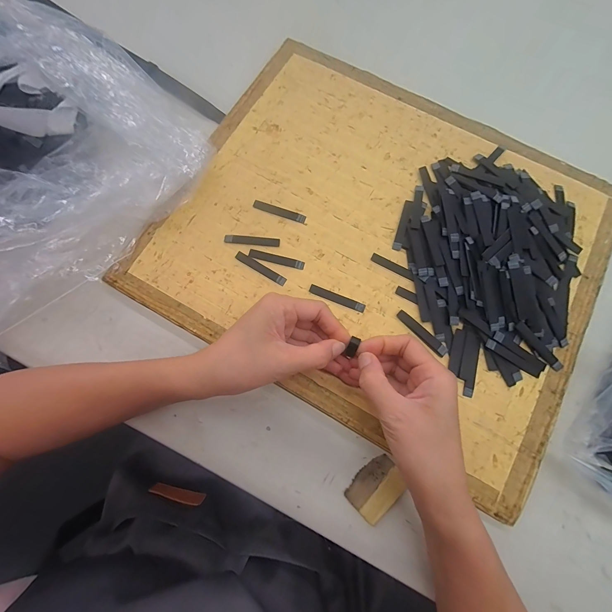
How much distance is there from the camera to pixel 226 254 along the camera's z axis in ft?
1.046

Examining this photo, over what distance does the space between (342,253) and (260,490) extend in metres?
0.249

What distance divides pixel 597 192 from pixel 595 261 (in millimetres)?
91

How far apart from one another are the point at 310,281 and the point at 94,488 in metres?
0.438

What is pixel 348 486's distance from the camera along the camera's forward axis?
0.279 m

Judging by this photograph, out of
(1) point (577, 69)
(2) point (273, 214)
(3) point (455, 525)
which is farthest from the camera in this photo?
(1) point (577, 69)

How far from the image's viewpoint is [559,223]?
319 millimetres

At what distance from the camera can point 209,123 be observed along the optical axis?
38.2 cm

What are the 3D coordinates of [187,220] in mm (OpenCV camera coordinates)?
(-132, -96, 328)

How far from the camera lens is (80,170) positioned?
28.0cm

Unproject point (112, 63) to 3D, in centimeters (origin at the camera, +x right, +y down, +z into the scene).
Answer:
(-21.2, -26.7, 32.3)

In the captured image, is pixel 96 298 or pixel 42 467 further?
pixel 42 467

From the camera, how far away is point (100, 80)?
0.968 ft

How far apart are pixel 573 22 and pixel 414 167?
0.357 m

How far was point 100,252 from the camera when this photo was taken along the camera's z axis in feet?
1.007

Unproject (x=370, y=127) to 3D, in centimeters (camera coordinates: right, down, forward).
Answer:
(7.9, -21.7, 35.9)

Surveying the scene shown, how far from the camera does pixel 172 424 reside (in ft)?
0.948

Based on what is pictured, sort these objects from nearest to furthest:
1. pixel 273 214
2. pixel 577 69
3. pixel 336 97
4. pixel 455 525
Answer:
1. pixel 455 525
2. pixel 273 214
3. pixel 336 97
4. pixel 577 69

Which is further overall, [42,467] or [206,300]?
[42,467]

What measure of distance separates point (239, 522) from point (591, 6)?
0.823 m

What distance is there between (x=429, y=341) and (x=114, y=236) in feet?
1.125

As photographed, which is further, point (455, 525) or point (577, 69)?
point (577, 69)

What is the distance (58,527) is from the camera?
384 mm
